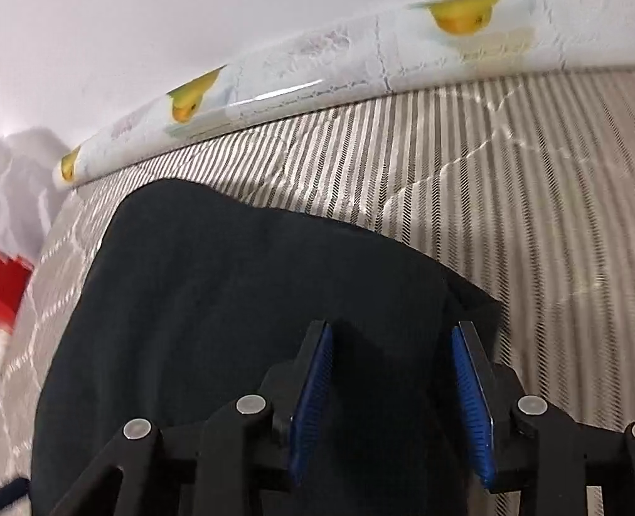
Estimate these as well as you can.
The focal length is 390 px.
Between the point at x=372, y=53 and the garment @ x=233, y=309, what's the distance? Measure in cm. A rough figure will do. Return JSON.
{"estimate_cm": 21}

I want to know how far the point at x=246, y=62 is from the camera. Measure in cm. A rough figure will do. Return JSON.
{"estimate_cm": 32}

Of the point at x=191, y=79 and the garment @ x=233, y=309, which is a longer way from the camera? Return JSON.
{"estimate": "point at x=191, y=79"}

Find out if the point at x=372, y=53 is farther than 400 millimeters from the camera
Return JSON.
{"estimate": false}

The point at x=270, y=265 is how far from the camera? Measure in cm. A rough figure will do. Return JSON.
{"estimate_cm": 17}

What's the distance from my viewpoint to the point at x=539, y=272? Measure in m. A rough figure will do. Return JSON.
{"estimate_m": 0.16}

